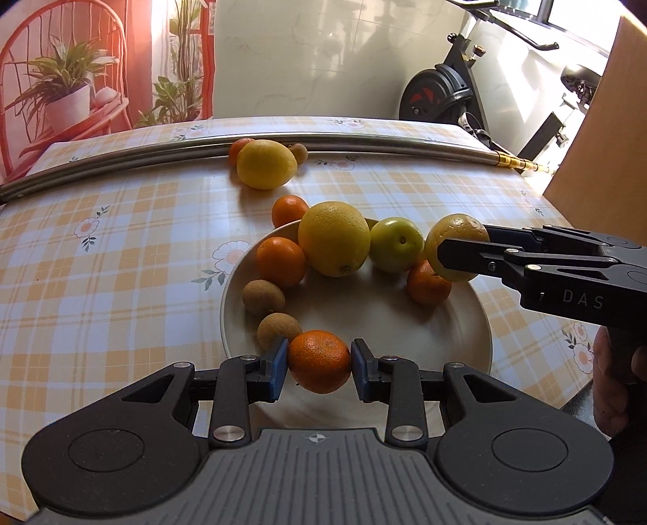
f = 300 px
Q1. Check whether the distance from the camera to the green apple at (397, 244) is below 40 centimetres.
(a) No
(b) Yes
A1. (b)

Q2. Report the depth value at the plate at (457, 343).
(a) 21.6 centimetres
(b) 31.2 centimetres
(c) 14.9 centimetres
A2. (a)

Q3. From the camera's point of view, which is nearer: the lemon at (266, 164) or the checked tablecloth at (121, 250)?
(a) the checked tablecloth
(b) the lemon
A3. (a)

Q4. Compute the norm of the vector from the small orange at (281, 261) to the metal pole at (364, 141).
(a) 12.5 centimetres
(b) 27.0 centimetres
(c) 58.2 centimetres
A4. (b)

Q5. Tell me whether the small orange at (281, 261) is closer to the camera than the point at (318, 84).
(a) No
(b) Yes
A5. (b)

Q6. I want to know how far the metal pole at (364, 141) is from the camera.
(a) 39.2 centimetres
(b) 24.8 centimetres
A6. (a)

